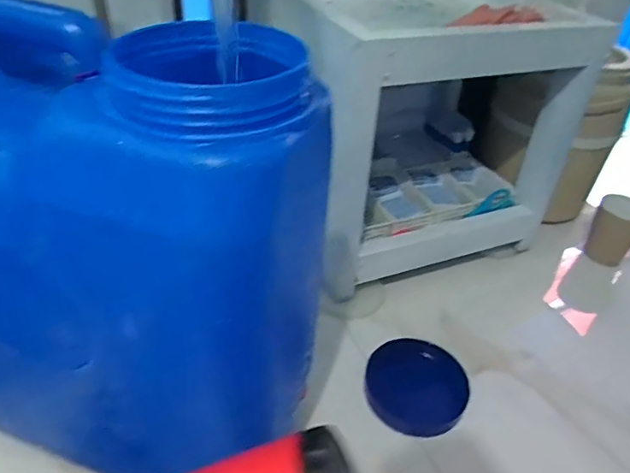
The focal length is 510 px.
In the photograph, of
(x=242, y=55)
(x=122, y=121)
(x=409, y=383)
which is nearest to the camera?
(x=122, y=121)

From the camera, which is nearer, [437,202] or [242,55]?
[242,55]

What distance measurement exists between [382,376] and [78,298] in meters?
0.40

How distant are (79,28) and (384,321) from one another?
50.4 centimetres

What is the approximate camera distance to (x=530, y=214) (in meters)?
0.77

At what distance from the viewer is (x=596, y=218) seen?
803mm

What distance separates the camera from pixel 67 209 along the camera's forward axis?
0.28 metres

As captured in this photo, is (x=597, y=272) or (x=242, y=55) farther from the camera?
(x=597, y=272)

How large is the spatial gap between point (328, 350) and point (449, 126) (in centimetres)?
46.1

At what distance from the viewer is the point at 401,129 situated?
899 millimetres

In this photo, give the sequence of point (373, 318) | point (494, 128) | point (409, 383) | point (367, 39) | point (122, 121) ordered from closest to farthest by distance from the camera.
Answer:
1. point (122, 121)
2. point (367, 39)
3. point (409, 383)
4. point (373, 318)
5. point (494, 128)

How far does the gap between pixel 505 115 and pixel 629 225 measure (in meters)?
0.27

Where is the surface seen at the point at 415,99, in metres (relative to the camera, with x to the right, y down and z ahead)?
(0.176, -0.239, 0.877)

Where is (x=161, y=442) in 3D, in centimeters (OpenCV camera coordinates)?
(-11.7, 15.8, 39.8)

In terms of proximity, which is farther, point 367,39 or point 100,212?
point 367,39

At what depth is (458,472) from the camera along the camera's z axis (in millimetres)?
526

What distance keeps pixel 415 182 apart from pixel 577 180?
299 millimetres

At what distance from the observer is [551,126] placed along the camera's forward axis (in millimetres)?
687

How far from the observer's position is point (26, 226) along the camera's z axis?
299mm

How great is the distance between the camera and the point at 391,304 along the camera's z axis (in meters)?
0.70

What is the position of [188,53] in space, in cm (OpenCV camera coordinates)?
(-7.4, -10.8, 30.0)

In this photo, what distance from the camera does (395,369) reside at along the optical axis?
0.61m

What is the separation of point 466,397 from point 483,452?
6.1cm
